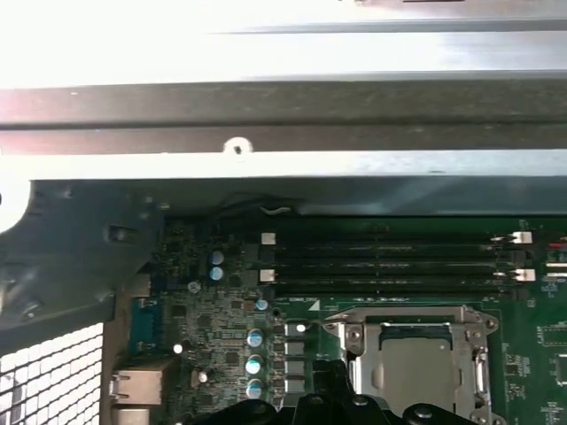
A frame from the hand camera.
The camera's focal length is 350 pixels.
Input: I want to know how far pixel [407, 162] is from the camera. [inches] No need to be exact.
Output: Approximately 3 in
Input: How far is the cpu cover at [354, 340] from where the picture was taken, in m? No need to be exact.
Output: Approximately 0.20 m
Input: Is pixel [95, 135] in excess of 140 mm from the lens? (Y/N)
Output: N
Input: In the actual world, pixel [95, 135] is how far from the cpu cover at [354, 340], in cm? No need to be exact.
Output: Approximately 17 cm
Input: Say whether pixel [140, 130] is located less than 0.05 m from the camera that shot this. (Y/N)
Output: N
